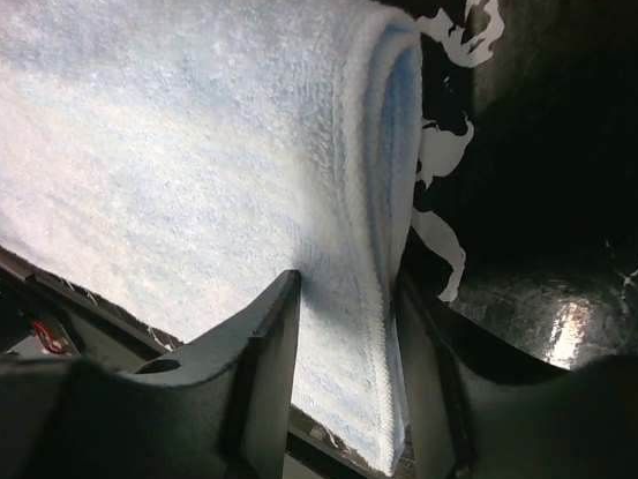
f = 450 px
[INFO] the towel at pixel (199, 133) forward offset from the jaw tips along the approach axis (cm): 2.7
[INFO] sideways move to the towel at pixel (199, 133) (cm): left: 4.5
